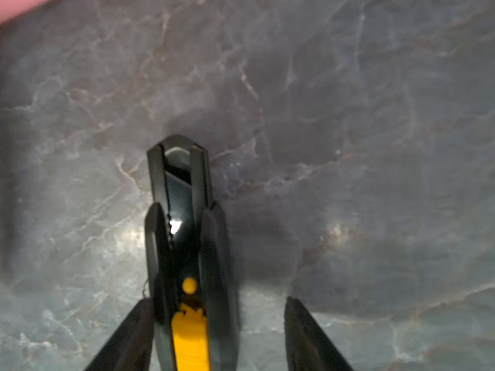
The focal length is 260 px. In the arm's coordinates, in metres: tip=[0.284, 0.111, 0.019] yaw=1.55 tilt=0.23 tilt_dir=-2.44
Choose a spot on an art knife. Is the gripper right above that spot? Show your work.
Art knife: at (189, 249)
Where the gripper would land: (218, 317)
Offset right in the picture ≈ -0.011 m
Offset up in the picture ≈ 0.025 m
Picture right, in the arm's axes = (cos(yaw), sin(yaw)) = (cos(1.55), sin(1.55)) = (0.021, 1.000)
Picture up, in the arm's axes = (-sin(yaw), cos(yaw)) = (-1.000, 0.021)
Move = offset right × picture right + offset up × picture up = -0.011 × (0.021, 1.000) + 0.025 × (-1.000, 0.021) = (-0.025, -0.010) m
Target = tip + move = (0.284, 0.111) + (-0.025, -0.010) = (0.259, 0.101) m
Distance to move = √((-0.025)² + (-0.010)²) = 0.027 m
Lined up (within 0.02 m)? 0.027 ≥ 0.02, so no
